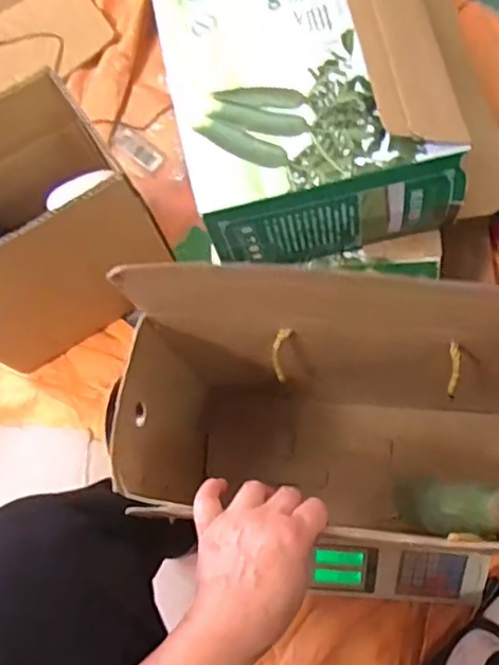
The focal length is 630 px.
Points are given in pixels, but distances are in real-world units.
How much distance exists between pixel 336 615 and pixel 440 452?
0.24 meters

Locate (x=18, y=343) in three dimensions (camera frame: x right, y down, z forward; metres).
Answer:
(-0.281, 0.022, 0.836)

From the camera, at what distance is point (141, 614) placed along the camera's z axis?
0.45m

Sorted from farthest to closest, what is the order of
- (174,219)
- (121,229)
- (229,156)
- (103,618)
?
1. (174,219)
2. (121,229)
3. (229,156)
4. (103,618)

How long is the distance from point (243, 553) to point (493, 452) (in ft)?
1.27

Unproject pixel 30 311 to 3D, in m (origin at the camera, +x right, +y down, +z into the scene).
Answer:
(-0.252, -0.016, 0.797)

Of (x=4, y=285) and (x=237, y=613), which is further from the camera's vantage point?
(x=4, y=285)

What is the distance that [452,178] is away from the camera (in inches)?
25.21

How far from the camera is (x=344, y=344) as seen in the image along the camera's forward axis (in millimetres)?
559

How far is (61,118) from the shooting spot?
796 mm

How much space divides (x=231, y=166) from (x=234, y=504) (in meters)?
0.36

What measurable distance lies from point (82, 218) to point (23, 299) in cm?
13.8

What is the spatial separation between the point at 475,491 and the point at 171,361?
287 mm

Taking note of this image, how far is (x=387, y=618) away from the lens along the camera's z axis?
28.02 inches

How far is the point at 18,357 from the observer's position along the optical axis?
867 millimetres

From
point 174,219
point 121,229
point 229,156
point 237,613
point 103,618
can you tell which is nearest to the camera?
point 237,613

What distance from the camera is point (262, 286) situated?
16.94 inches

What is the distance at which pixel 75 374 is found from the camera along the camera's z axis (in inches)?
36.34

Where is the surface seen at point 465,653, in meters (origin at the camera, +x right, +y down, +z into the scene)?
(0.230, 0.344, 0.598)

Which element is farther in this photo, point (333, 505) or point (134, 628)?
point (333, 505)

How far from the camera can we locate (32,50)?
110.9cm

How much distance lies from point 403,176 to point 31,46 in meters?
0.73
